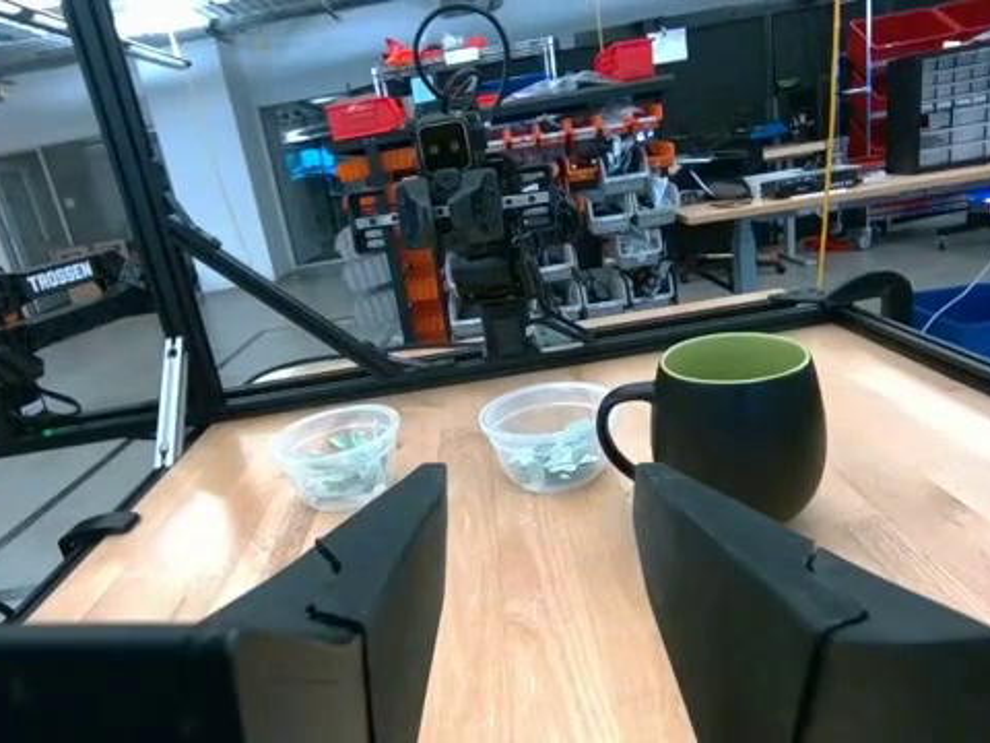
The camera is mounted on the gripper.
How far to the left or right of where the gripper is pointing is the mug? No need to be exact. Answer: 0.13 m right
How deep is the mug relative to the fingertips, in the gripper's pointing direction? No need to be exact. Answer: 0.24 m
